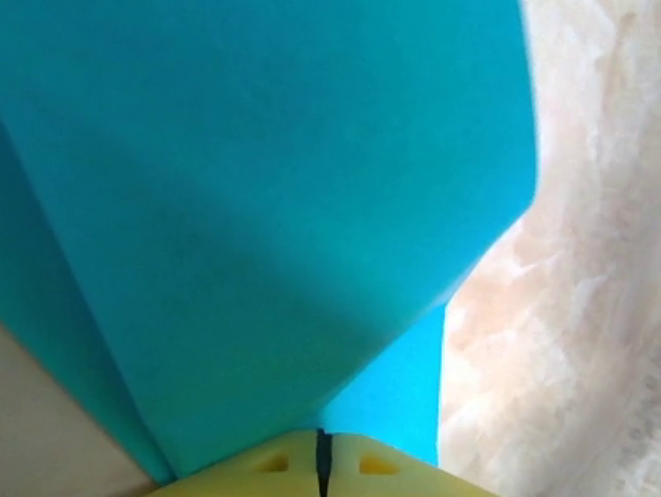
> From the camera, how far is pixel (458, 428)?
132 mm
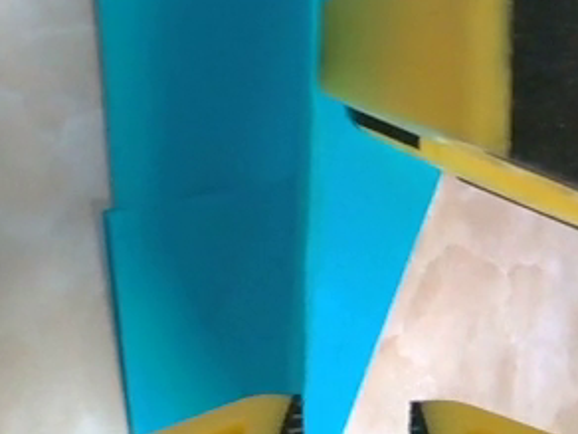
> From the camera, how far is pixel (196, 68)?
142 mm
